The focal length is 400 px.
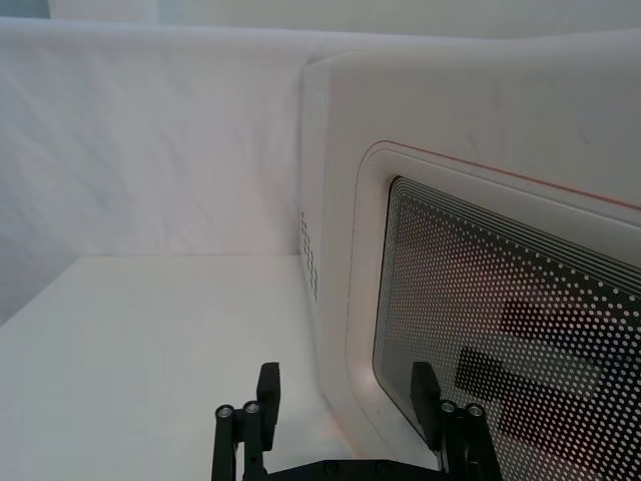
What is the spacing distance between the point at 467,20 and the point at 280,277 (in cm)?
46.8

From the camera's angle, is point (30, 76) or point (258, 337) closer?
point (258, 337)

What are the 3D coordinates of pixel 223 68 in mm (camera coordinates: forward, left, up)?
(477, 121, 208)

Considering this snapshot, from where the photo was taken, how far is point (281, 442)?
28.3cm

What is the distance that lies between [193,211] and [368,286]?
377 millimetres

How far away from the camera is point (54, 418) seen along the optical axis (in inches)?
11.69

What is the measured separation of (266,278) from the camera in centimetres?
51.9

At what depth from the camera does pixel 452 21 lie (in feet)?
1.922

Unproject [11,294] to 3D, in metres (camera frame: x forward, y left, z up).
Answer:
(0.574, 0.457, -0.078)

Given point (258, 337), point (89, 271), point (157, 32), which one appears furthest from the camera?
point (89, 271)

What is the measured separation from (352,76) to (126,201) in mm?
428

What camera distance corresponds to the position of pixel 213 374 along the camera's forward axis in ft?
1.142

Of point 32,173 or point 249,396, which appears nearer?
point 249,396

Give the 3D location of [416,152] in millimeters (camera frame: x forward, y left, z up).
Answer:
(179, -41, 40)

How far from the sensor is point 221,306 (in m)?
0.450

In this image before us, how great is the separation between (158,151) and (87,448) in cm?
35.5

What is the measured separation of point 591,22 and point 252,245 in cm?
62.5

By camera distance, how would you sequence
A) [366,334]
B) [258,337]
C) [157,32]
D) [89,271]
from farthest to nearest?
[89,271] > [157,32] > [258,337] > [366,334]

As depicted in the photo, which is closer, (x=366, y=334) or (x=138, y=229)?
(x=366, y=334)

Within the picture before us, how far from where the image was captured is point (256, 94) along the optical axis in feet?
1.615

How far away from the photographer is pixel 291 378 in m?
0.345

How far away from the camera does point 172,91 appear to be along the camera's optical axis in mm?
483

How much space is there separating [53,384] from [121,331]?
0.079 metres
